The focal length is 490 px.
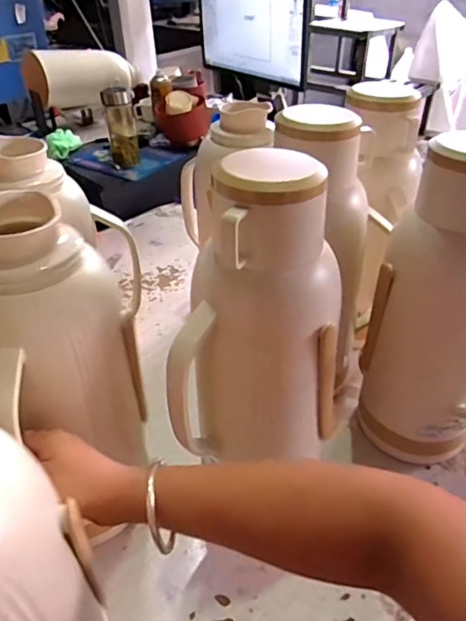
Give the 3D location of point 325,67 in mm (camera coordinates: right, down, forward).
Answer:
(513, -1345, 2629)

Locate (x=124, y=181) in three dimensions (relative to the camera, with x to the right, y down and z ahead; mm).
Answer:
(-278, -339, 1289)

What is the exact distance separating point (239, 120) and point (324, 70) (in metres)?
2.219

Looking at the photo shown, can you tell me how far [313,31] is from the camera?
241.3cm

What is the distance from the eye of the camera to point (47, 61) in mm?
1379

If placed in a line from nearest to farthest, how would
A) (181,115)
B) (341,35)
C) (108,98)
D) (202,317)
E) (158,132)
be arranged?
(202,317) → (108,98) → (181,115) → (158,132) → (341,35)

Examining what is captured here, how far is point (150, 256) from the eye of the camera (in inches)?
44.02

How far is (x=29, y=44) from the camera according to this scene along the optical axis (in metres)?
1.736

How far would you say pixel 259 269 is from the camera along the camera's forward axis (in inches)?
16.85

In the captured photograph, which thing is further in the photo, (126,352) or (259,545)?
(126,352)

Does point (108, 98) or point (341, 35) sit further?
point (341, 35)

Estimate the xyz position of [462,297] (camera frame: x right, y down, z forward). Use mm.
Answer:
(256, -16, 530)

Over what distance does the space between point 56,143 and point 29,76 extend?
226 millimetres

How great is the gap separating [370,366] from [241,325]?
0.277 m

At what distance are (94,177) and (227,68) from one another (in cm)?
63.0

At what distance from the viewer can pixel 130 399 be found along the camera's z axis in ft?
1.758

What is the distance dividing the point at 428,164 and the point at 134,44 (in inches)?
59.89

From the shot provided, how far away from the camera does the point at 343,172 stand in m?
0.578

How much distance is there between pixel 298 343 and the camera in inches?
18.18

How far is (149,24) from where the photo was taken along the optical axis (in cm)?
168.9

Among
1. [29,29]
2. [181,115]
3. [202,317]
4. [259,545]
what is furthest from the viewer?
[29,29]

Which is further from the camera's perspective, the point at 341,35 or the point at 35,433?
the point at 341,35

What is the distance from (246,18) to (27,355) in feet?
4.428
